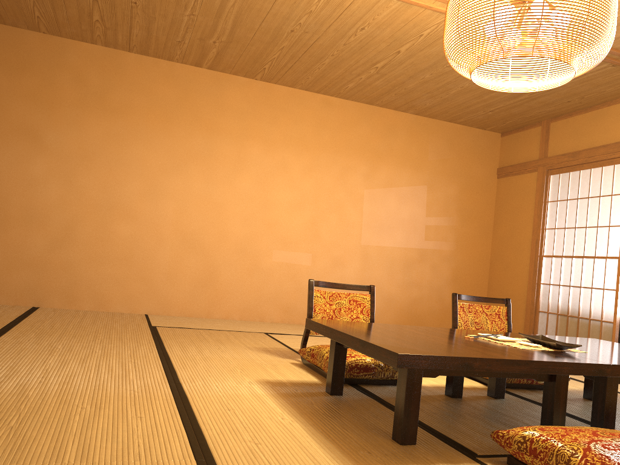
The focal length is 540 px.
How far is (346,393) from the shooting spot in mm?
2757

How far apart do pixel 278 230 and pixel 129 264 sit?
1.53 meters

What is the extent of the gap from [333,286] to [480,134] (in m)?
3.84

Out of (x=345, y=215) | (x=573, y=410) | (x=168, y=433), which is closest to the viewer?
(x=168, y=433)

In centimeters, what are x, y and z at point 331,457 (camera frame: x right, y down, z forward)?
(7, 72, 180)

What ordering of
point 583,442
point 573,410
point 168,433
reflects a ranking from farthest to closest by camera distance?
point 573,410, point 168,433, point 583,442

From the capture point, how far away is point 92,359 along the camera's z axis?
9.55ft

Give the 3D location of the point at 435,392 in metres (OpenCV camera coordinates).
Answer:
(0.70, 0.83, 3.00)

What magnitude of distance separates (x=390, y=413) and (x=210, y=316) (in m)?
3.27

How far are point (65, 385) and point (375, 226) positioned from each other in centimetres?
419

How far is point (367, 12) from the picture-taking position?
389cm

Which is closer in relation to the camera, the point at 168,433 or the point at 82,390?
the point at 168,433

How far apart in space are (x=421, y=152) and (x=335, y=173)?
1.12 meters

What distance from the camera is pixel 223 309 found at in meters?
5.46

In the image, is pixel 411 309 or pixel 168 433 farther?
pixel 411 309

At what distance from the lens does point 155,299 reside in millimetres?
5245

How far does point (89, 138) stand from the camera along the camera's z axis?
5052 millimetres

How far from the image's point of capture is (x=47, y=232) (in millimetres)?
4929

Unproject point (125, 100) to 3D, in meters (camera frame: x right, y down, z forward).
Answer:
(-1.77, -1.38, 5.16)

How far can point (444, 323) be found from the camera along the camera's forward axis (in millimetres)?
6327

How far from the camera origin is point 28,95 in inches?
192

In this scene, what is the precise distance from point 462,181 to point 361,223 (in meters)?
1.43

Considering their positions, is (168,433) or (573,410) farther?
(573,410)
